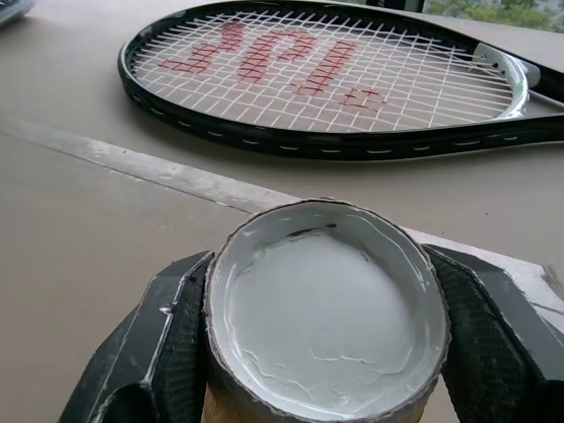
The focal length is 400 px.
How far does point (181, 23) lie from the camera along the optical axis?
410 millimetres

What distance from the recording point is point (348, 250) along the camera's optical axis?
0.093 metres

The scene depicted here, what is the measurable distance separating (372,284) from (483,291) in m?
0.023

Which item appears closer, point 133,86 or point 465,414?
point 465,414

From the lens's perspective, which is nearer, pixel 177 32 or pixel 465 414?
pixel 465 414

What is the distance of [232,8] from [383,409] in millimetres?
443

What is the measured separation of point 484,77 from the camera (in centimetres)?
32.9

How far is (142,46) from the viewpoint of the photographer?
14.46 inches

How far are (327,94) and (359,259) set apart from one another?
238 mm

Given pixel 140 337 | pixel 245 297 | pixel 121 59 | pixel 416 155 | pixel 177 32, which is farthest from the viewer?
pixel 177 32

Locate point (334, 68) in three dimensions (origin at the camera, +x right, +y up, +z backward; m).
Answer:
(0.044, 0.121, -0.341)

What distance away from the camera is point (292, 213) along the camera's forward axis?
0.096 m

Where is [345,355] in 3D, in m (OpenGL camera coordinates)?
(0.012, -0.028, -0.077)

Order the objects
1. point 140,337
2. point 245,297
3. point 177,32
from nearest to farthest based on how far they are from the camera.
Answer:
point 140,337
point 245,297
point 177,32

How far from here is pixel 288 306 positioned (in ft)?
0.277

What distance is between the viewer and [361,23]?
1.340 feet

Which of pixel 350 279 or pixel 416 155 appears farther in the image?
pixel 416 155

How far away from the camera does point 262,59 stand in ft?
1.151

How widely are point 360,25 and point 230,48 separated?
138 millimetres

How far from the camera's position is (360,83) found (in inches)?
12.63

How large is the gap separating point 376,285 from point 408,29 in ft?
1.206

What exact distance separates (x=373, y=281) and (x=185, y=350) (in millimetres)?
42

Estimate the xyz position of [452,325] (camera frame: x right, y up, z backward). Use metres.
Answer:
(0.035, -0.023, -0.082)
